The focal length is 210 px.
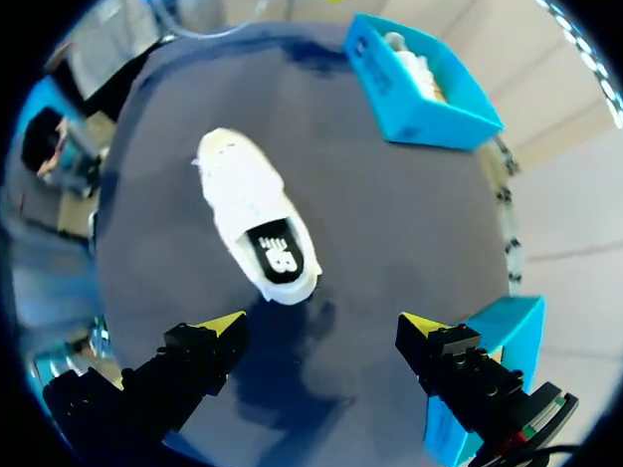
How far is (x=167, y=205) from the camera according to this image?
30.2 cm

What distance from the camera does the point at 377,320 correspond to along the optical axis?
31.7 cm

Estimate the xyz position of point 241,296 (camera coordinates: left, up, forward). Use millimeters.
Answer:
(108, -94, 297)

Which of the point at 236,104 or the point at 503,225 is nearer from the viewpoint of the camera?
the point at 236,104

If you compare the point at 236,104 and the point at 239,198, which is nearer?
the point at 239,198

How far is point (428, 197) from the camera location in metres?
0.371

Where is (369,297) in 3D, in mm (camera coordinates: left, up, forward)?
(-94, -104, 322)

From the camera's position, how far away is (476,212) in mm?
389

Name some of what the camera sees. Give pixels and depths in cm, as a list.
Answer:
- shoe [255, 208]: 20.7 cm

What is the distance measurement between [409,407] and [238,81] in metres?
0.807

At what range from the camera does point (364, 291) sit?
32.2 cm

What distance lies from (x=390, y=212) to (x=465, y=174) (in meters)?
0.269

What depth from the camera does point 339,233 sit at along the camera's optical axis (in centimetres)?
33.3

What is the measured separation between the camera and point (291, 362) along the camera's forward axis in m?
0.287

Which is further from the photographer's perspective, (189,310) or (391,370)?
(391,370)

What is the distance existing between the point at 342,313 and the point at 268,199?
21.1 centimetres

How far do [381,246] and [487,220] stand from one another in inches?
13.15

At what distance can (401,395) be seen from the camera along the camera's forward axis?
294 millimetres
